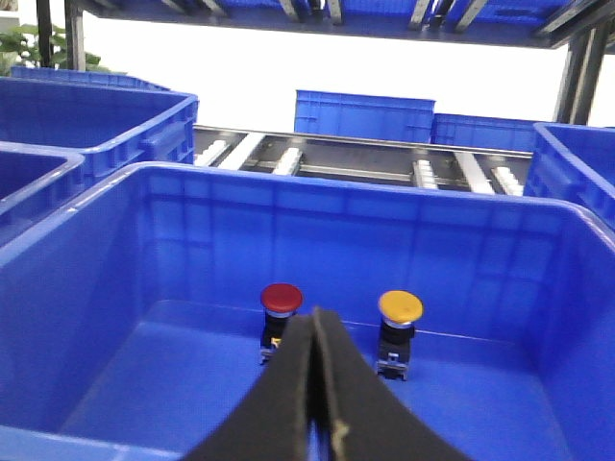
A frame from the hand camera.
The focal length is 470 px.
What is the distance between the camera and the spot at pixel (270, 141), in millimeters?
1050 mm
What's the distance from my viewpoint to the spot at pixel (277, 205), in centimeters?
44.9 cm
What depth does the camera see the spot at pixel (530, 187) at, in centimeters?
66.0 cm
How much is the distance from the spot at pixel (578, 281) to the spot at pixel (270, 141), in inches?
30.1 in
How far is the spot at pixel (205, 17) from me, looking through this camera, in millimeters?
1753 mm
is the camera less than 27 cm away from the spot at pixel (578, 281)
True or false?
False
